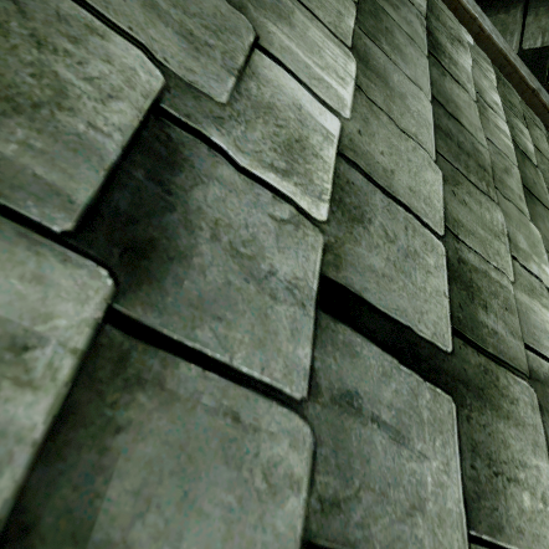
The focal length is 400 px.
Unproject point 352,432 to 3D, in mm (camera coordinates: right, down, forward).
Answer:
(245, 513, 1283)

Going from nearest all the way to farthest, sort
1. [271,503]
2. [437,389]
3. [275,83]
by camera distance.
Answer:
[271,503] < [437,389] < [275,83]

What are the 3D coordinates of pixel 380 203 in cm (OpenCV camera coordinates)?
(51, -35, 202)

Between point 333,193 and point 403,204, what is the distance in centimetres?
55

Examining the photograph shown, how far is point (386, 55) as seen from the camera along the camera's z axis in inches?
115

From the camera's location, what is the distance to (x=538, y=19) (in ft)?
19.6

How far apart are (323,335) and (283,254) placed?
1.04 ft

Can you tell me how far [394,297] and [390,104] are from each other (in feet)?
4.77

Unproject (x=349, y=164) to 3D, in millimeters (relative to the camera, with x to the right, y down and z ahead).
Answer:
(354, -525, 1978)

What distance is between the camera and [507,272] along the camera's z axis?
2723mm

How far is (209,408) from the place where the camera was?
1.00 metres

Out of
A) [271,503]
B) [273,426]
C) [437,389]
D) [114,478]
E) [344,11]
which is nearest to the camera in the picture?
[114,478]

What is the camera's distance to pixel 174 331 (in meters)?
1.03

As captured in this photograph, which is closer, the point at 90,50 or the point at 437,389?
the point at 90,50

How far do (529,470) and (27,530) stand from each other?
2075 mm

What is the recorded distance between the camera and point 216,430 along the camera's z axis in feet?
3.24

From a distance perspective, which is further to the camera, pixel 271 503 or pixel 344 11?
pixel 344 11

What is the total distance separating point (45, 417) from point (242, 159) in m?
1.09

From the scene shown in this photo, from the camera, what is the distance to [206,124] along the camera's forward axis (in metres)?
1.43

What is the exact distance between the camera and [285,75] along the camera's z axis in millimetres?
1924

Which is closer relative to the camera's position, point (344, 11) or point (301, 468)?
point (301, 468)

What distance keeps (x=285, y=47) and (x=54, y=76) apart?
127 cm

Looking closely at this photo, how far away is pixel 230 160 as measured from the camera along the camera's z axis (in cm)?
144
